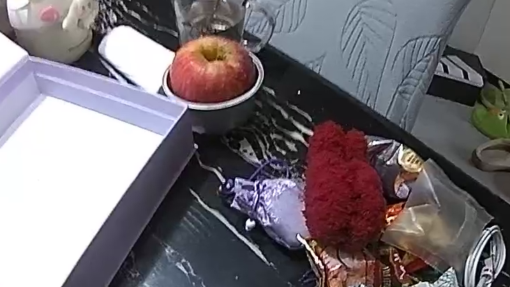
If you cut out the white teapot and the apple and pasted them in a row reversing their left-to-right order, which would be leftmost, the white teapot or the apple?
the apple

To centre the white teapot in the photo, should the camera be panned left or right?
left

